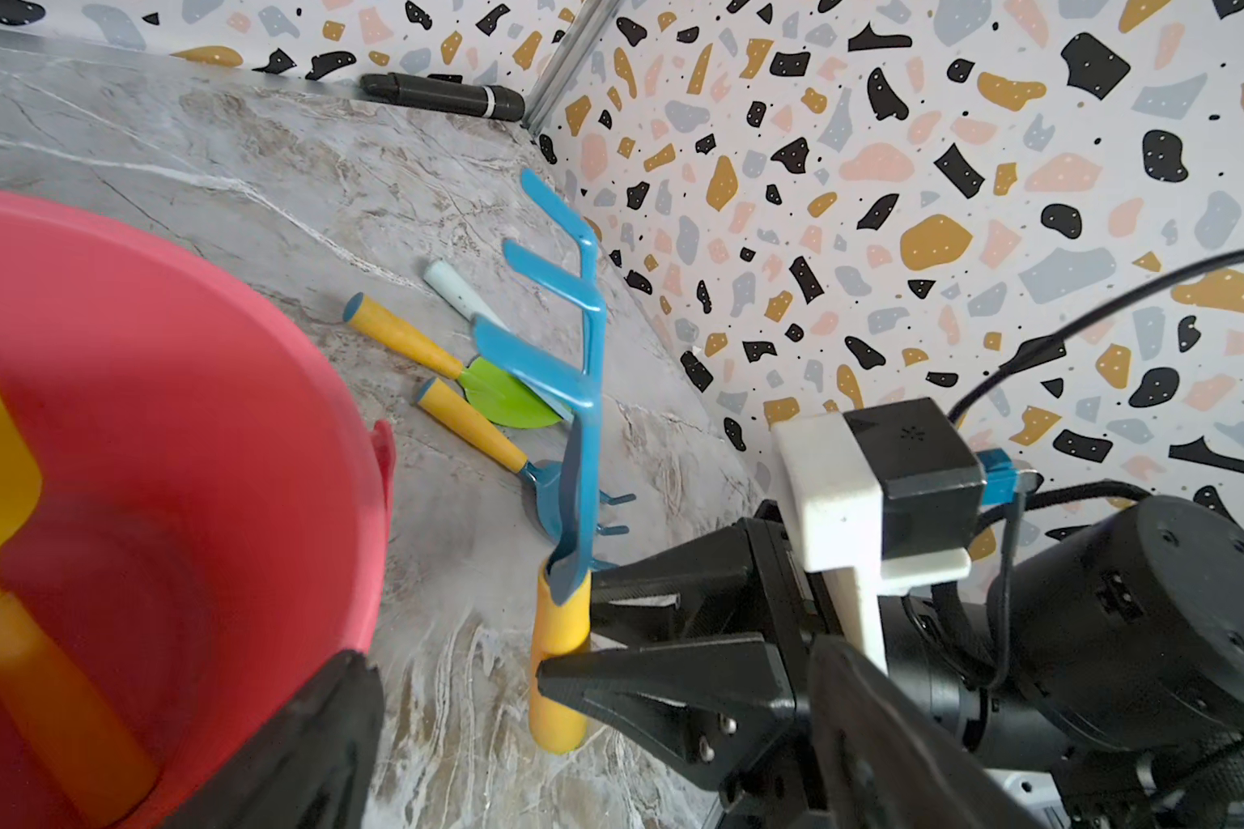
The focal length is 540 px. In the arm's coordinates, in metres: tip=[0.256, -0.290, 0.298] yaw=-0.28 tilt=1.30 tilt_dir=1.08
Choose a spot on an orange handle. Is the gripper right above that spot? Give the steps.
Orange handle: at (91, 753)
Spot straight below the gripper: (238, 825)
Error right in the image ≈ -0.069 m
Error up in the image ≈ 0.016 m
Image right, in the arm's axes = (cos(yaw), sin(yaw)) = (cos(-0.28), sin(-0.28)) = (0.961, -0.276)
Image up, in the arm's axes = (-sin(yaw), cos(yaw)) = (0.276, 0.961)
Move = error right × image right + error up × image up = -0.069 × (0.961, -0.276) + 0.016 × (0.276, 0.961) = (-0.062, 0.034) m
Goal = tip + move = (0.256, -0.290) + (-0.062, 0.034) = (0.194, -0.256) m
Length of the move = √((-0.062)² + 0.034²) = 0.071 m
Lined up (within 0.02 m)? 0.071 ≥ 0.02, so no
